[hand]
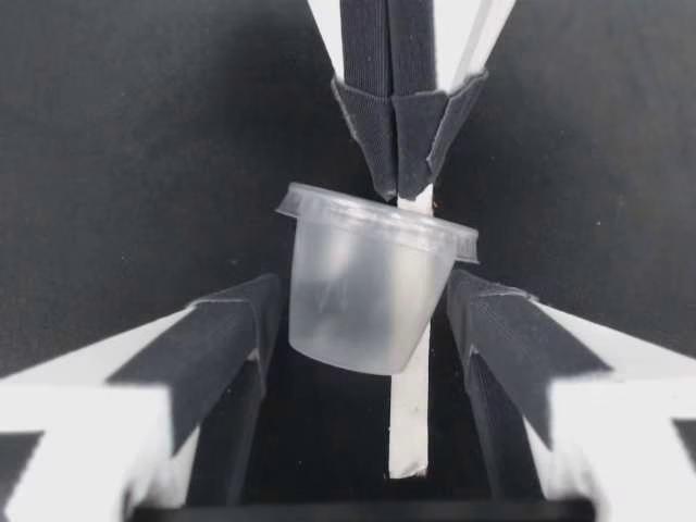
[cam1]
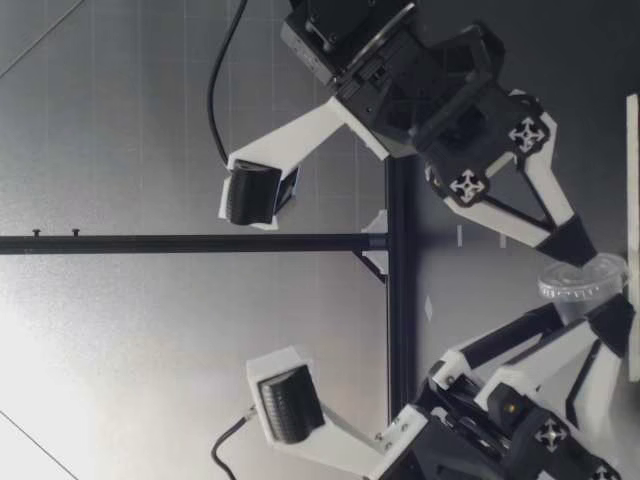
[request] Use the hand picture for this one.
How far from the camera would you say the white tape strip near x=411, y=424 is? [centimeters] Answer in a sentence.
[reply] The camera sees the white tape strip near x=411, y=424 at a depth of 16.4 centimetres.
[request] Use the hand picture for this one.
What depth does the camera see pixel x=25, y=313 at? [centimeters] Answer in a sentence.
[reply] The camera's distance to pixel x=25, y=313 comes out to 16.9 centimetres.
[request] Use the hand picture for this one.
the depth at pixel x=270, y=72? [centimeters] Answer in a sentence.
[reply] The estimated depth of pixel x=270, y=72 from the camera is 18.7 centimetres.
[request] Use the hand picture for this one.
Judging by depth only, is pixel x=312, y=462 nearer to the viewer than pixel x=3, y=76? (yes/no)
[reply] yes
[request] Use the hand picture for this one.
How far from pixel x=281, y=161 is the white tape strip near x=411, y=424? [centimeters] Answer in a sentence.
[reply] Going straight from the white tape strip near x=411, y=424 to pixel x=281, y=161 covers 7.4 centimetres.
